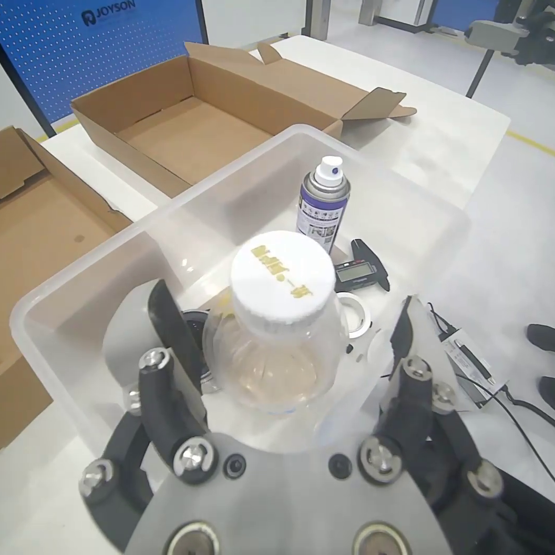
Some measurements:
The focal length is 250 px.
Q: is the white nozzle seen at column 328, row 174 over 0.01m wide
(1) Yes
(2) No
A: 1
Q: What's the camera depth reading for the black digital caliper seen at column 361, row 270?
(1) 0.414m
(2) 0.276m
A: 2
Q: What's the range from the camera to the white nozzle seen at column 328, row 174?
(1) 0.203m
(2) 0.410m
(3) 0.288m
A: 1
